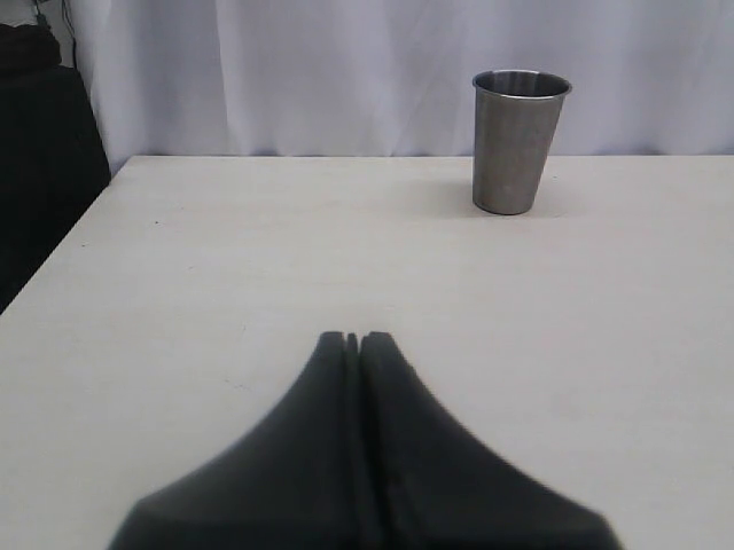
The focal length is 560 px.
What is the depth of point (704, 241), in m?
0.521
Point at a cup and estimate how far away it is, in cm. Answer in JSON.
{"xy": [518, 105], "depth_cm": 49.2}
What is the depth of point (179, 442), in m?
0.330
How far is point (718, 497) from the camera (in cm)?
29.9
